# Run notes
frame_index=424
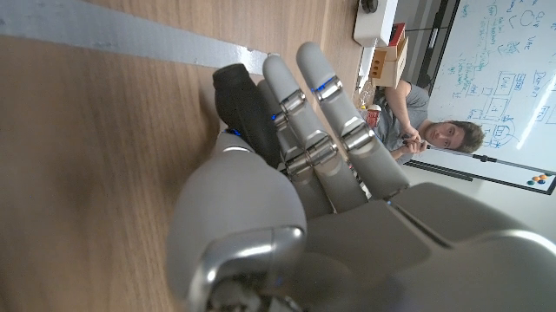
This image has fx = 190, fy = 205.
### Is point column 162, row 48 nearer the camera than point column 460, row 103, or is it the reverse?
point column 162, row 48

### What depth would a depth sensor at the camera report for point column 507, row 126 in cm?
128.5 cm

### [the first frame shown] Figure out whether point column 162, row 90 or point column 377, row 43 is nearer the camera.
point column 162, row 90

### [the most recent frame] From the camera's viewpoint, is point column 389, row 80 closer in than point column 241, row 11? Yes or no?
no

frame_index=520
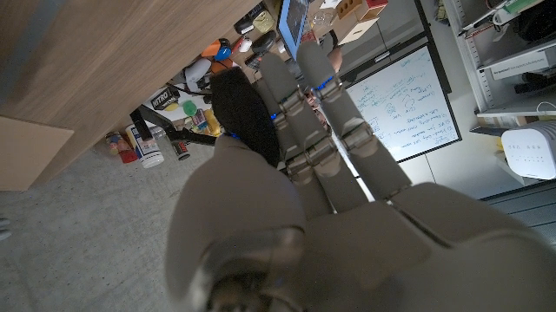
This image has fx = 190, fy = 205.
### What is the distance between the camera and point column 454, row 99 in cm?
168.4 cm

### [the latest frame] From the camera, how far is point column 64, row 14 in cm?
27.6 cm

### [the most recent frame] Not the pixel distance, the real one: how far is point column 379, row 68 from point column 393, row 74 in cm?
12.3 cm

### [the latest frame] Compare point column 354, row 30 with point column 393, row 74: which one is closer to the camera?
point column 354, row 30

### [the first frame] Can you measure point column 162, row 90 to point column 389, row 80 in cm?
102.3 cm

